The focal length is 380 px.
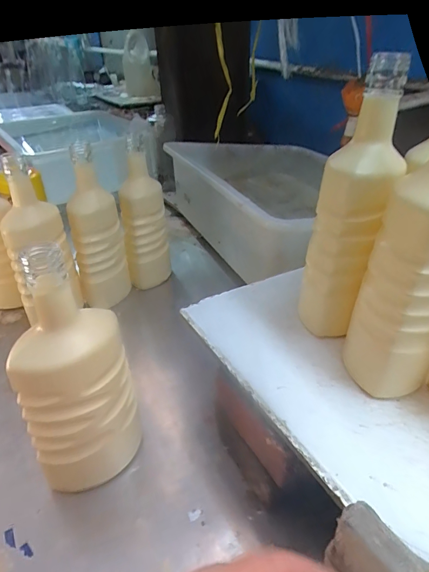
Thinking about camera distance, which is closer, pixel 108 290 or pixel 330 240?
pixel 330 240

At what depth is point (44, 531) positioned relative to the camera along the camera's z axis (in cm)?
36.2

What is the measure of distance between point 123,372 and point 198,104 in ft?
2.894

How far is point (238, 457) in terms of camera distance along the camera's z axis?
1.320 ft

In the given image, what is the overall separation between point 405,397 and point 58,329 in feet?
0.995

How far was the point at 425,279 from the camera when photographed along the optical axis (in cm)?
27.9

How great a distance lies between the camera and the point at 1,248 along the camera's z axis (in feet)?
1.886

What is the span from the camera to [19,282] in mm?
553

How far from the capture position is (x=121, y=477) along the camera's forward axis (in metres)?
0.408

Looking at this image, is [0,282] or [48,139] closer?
[0,282]

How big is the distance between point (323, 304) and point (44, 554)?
34.7 cm

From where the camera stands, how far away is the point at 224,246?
0.721m

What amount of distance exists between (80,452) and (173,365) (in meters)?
0.213

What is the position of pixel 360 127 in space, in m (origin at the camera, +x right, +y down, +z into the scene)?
(0.128, -0.139, 0.337)

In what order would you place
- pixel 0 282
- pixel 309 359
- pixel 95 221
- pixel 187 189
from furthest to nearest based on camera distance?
pixel 187 189 > pixel 0 282 > pixel 95 221 > pixel 309 359

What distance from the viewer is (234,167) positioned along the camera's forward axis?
37.07 inches

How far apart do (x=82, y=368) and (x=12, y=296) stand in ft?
1.234

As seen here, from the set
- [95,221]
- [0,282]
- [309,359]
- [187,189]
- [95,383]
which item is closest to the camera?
[95,383]

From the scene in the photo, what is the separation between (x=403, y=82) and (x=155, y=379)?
434 mm

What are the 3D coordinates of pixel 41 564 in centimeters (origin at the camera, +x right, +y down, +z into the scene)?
(-15.3, 24.5, 33.9)

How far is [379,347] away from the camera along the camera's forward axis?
0.319 m

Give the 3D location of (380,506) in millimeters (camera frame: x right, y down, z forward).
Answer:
(113, 151, 262)

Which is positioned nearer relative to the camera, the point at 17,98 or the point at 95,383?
the point at 95,383
